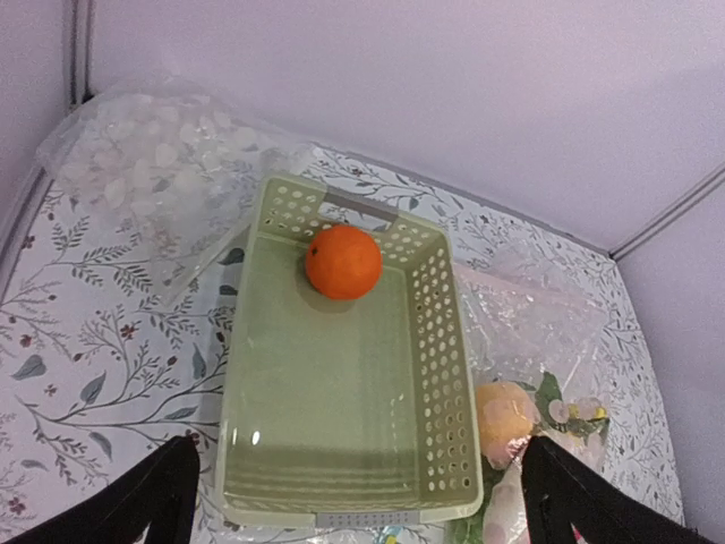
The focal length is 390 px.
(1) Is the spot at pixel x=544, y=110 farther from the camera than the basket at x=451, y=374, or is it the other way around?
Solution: spot at pixel x=544, y=110
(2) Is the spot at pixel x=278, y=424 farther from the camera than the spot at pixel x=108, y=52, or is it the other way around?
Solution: spot at pixel x=108, y=52
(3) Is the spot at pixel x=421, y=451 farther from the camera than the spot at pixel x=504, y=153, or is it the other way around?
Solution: spot at pixel x=504, y=153
